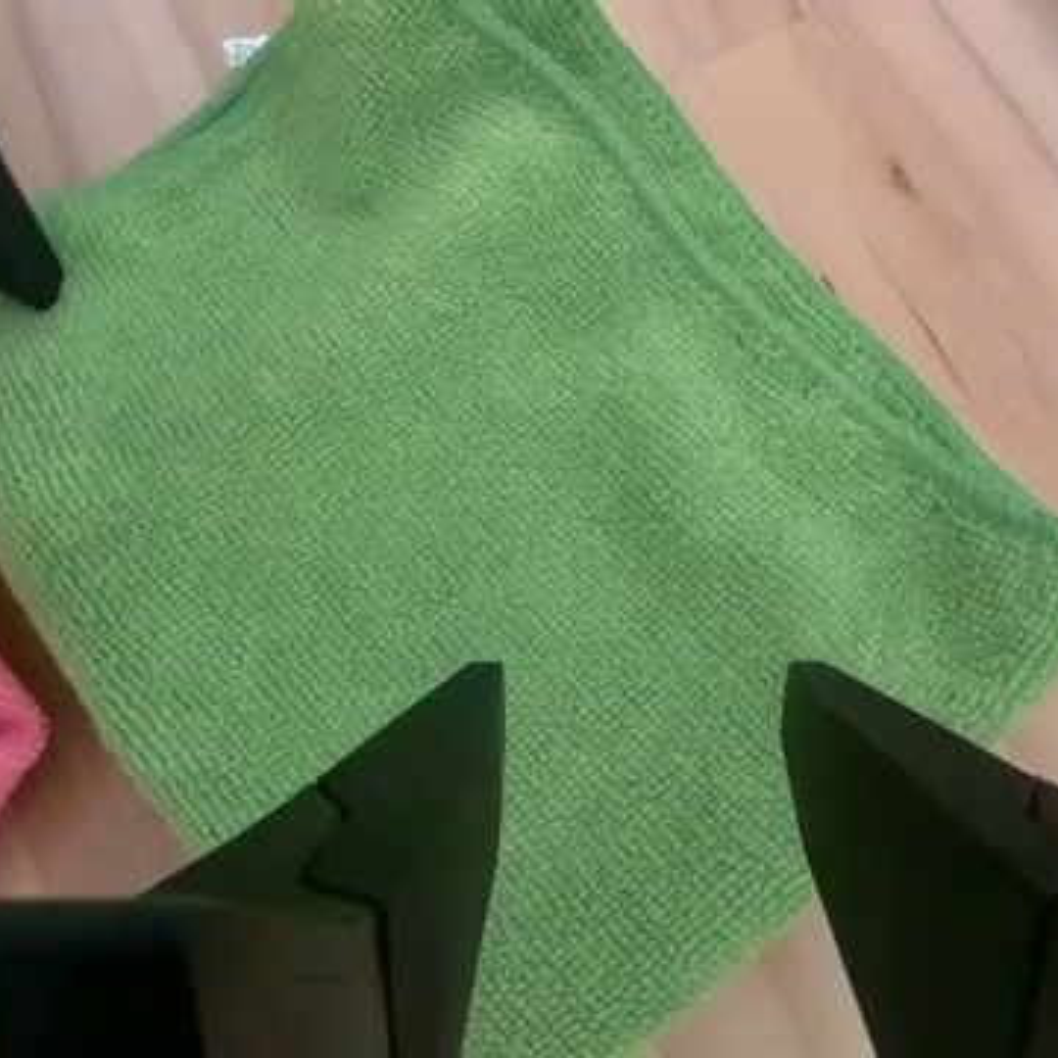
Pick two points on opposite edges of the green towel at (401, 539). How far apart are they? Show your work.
Actual span ≈ 16.1 cm
Opposite edges: (148, 783), (745, 209)
Span in the image = √((745 − 148)² + (783 − 209)²) = 828 px
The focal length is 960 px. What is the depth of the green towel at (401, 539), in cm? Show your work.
Distance from the camera = focal length × actual span ÷ span in the image = 960 × 16.1 ÷ 828 = 18.7 cm
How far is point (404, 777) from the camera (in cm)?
7.5
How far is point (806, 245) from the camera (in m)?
0.20
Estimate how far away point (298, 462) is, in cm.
18.7
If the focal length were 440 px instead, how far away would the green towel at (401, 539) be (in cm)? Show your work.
Distance from the camera = focal length × actual span ÷ span in the image = 440 × 16.1 ÷ 828 = 8.6 cm
